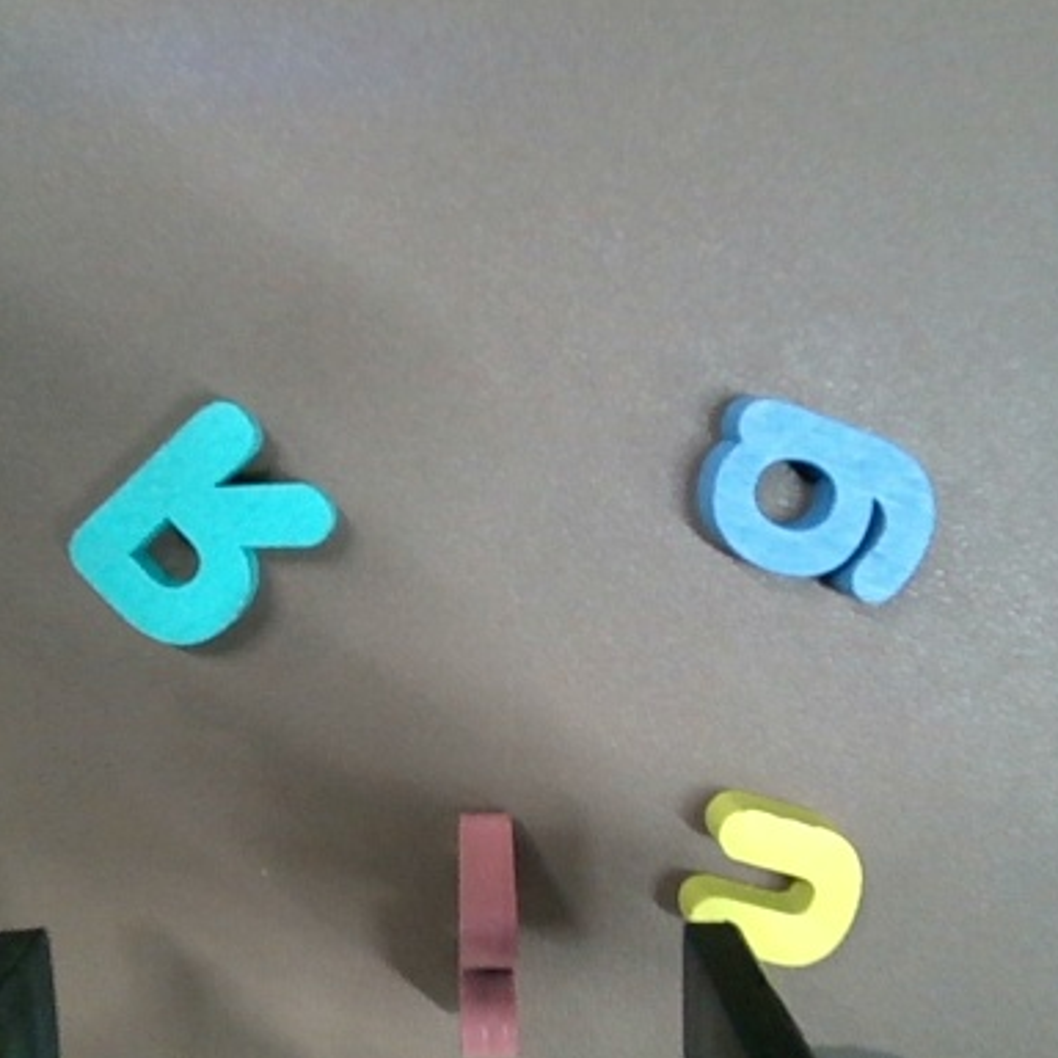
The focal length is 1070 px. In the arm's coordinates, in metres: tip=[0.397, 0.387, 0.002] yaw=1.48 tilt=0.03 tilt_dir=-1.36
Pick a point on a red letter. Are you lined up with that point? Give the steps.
Red letter: pixel (491, 935)
Going straight down, the gripper lands at: (374, 921)
Error right in the picture ≈ 0.018 m
Error up in the picture ≈ 0.009 m
Picture right, in the arm's axes = (cos(yaw), sin(yaw)) = (cos(1.48), sin(1.48)) = (0.091, 0.996)
Picture up, in the arm's axes = (-sin(yaw), cos(yaw)) = (-0.996, 0.091)
Move = error right * picture right + error up * picture up = 0.018 * (0.091, 0.996) + 0.009 * (-0.996, 0.091) = (-0.007, 0.019) m
New position = tip + move = (0.397, 0.387) + (-0.007, 0.019) = (0.390, 0.406) m
Distance to move = sqrt((-0.007)^2 + 0.019^2) = 0.02025 m
Lined up (within 0.02 m)? 0.02025 >= 0.02, so no
